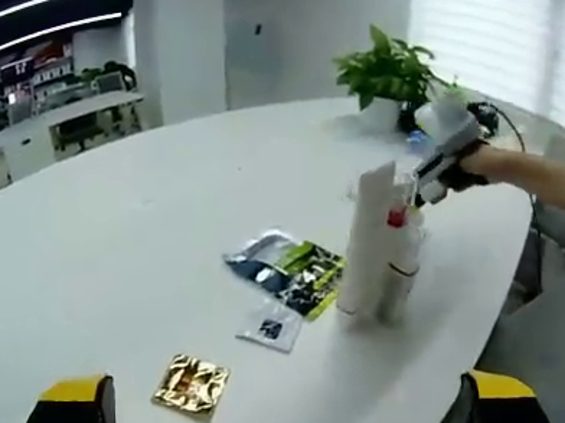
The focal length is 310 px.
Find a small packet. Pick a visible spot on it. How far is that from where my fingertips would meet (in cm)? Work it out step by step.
Where the fingertips would meet: pixel (272, 365), depth ≈ 12.4 cm
Small packet: pixel (271, 325), depth ≈ 33.4 cm
Ahead = object depth − fingertip depth = 33.4 − 12.4 = 21.0 cm
Right of the fingertips ≈ -0.5 cm
Down from the fingertips ≈ 3.6 cm
Total distance = √(ahead² + right² + down²) = √(21.0² + (-0.5)² + 3.6²) = 21.3 cm
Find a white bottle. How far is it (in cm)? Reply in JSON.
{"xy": [402, 265], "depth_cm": 28.3}
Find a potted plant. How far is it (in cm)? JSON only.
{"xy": [389, 78], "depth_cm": 80.5}
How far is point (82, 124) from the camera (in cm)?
262.8
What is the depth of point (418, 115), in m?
0.338
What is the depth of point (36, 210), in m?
0.557
